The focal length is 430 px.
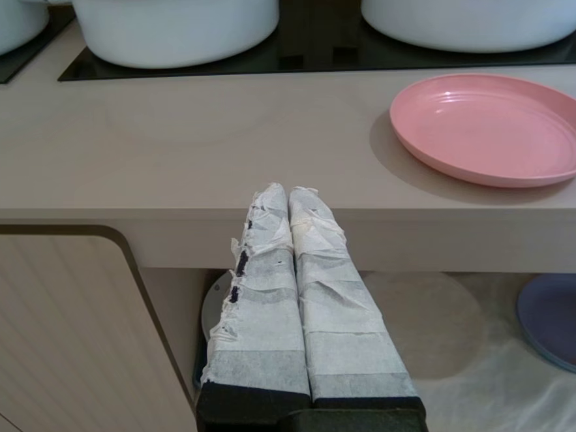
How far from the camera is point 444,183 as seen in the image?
16.25 inches

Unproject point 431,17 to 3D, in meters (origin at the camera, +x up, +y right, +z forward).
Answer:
(0.261, 0.187, 0.580)

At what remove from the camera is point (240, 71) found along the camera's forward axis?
59.3 cm

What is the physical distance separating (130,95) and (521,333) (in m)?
0.736

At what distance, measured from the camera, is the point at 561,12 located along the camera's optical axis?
0.568 m

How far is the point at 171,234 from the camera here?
0.417m

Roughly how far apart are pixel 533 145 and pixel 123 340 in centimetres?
53.9

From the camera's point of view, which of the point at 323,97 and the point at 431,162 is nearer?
the point at 431,162

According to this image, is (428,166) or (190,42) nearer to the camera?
(428,166)

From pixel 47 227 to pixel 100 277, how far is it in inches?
3.15

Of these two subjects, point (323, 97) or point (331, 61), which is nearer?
point (323, 97)

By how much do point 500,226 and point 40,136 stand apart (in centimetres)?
51.1

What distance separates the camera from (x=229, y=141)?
18.54 inches

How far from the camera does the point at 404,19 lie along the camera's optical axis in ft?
1.990

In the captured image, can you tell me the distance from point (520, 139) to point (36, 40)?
2.450 ft

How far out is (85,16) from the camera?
1.900 feet

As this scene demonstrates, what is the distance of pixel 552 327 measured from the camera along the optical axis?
759 mm

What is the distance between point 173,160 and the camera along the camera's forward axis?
448 mm

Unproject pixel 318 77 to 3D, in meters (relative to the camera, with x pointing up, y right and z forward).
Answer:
(0.185, 0.039, 0.579)

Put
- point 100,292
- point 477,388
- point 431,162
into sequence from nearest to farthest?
1. point 431,162
2. point 100,292
3. point 477,388

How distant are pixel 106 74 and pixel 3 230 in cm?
29.3

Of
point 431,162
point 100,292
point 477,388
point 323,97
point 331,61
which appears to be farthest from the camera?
point 477,388

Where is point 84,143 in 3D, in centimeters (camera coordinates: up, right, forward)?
(8.5, -23.7, 47.7)
